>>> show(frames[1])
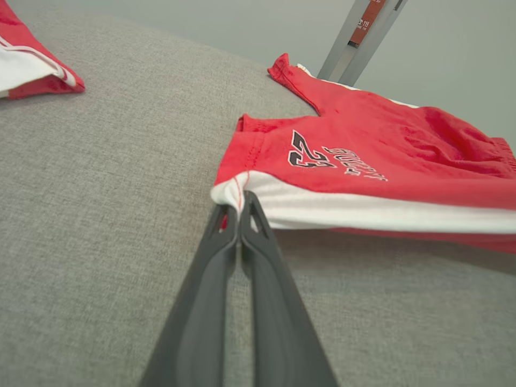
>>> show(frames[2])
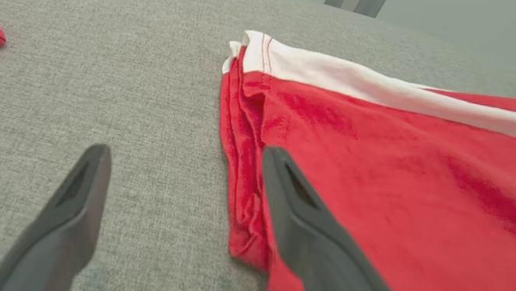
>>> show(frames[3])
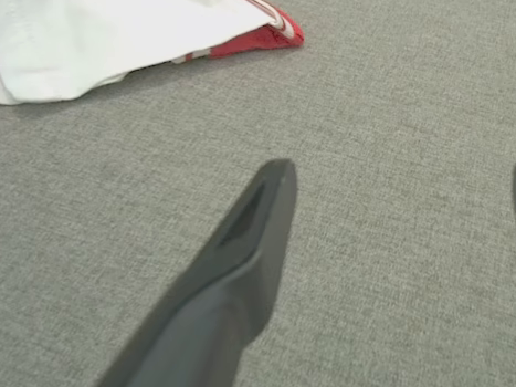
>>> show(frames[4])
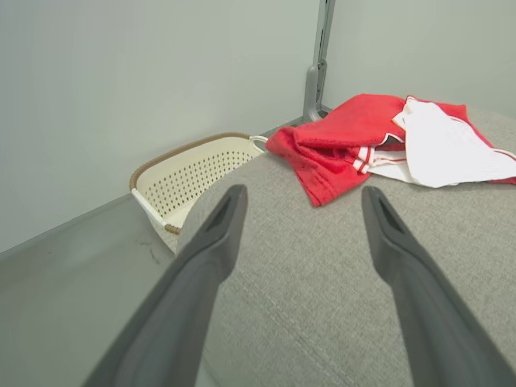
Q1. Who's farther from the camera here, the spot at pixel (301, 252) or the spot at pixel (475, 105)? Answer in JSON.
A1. {"value": "spot at pixel (475, 105)"}

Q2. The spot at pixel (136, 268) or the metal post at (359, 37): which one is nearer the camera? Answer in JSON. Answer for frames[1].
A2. {"value": "spot at pixel (136, 268)"}

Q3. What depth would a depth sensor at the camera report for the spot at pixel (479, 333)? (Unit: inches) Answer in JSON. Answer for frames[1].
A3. {"value_in": 6.7}

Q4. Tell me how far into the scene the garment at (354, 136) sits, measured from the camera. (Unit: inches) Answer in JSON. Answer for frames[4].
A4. {"value_in": 11.2}

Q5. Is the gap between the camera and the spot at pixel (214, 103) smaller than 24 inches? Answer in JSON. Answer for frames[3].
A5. {"value": true}

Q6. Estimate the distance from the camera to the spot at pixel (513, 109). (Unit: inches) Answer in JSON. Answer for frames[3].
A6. {"value_in": 9.7}

